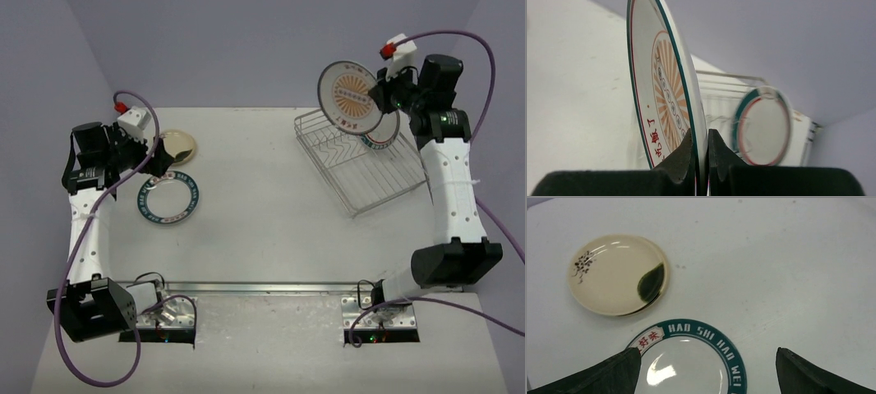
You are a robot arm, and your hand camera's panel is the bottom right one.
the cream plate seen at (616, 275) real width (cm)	15.9
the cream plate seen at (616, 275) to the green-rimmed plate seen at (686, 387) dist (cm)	21.9
